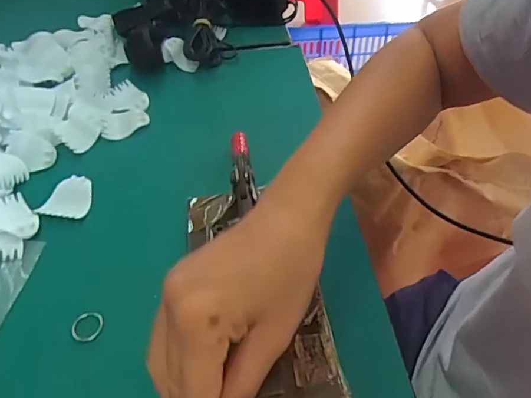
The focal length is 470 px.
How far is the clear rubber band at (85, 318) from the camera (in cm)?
33.5
